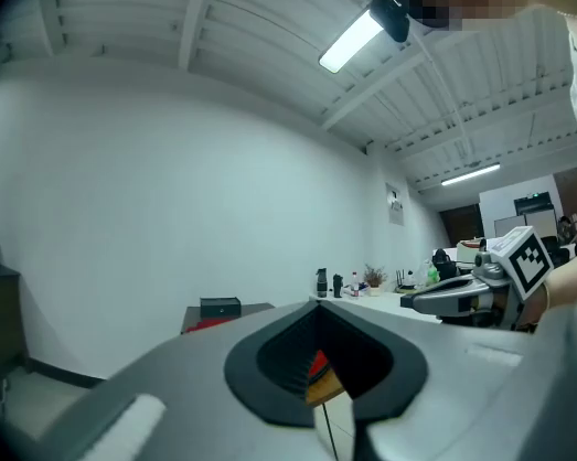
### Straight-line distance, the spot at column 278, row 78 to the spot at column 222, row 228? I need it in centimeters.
Around 158.9 centimeters.

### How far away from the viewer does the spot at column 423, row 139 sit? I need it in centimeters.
Around 184.8 centimeters.

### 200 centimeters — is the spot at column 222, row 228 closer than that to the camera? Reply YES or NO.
YES.

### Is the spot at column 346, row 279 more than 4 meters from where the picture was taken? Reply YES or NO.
NO.

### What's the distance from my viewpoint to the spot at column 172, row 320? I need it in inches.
Around 37.4 inches.

